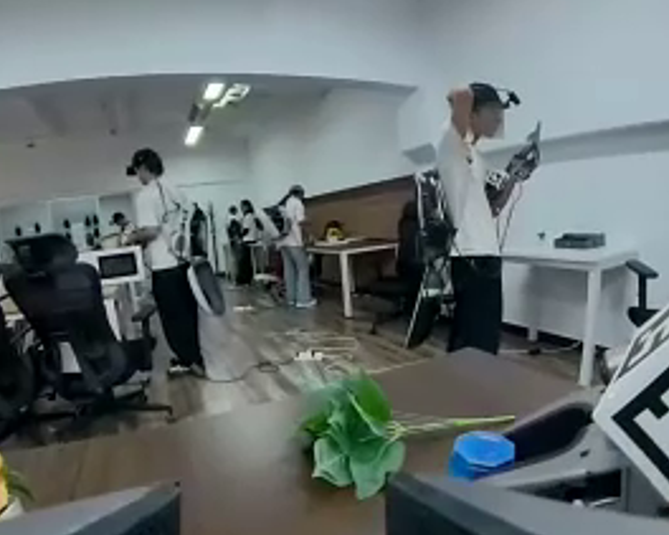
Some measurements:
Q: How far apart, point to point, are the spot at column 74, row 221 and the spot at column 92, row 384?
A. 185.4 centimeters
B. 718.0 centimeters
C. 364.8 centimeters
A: C.
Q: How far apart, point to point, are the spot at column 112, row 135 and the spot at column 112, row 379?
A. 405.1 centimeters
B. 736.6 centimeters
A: A.
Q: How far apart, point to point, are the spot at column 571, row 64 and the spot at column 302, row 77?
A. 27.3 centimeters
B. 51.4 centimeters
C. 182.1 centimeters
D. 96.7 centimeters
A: C.
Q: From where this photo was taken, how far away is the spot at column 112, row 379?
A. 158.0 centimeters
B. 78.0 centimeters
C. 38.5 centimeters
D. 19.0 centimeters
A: A.
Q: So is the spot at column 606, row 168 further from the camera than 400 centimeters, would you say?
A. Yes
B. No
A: B.
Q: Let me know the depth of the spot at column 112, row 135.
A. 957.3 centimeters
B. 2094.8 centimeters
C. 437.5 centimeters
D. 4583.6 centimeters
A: C.
